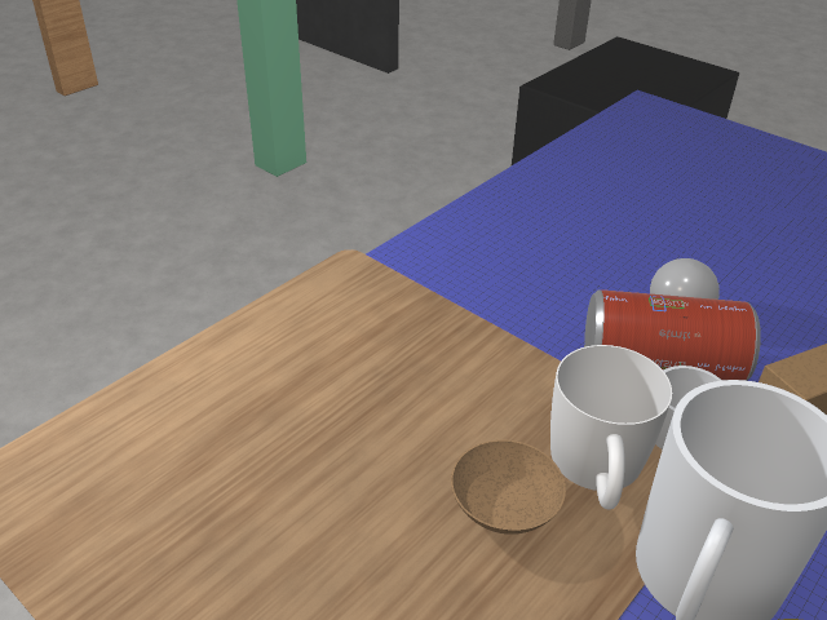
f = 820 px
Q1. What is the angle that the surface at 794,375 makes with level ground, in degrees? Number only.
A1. 0

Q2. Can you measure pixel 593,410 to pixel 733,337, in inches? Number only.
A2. 4.6

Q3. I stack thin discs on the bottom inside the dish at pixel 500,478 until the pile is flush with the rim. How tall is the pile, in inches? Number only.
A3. 0.7

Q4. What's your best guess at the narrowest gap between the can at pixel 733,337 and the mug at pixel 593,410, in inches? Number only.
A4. 1.2

